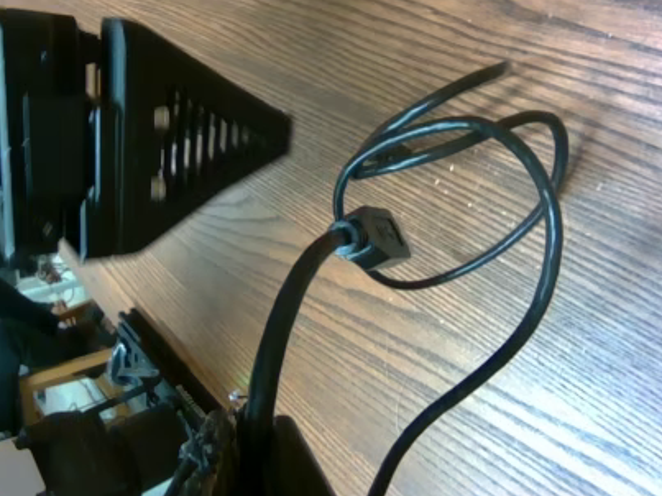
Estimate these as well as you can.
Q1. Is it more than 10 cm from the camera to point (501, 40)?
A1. yes

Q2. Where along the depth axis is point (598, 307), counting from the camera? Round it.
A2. ~23 cm

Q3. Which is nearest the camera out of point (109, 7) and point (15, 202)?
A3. point (15, 202)

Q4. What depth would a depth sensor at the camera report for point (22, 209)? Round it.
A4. ~13 cm

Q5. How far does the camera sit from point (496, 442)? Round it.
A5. ~28 cm

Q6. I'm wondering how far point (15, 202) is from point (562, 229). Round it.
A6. ~21 cm

